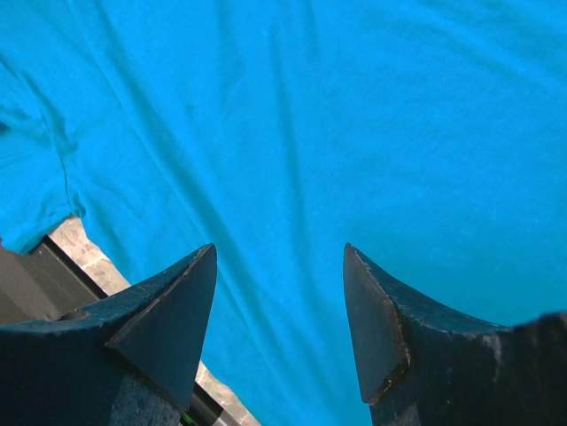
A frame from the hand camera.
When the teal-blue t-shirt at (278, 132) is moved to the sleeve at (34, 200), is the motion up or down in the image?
down

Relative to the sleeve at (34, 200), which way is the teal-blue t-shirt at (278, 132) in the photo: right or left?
right

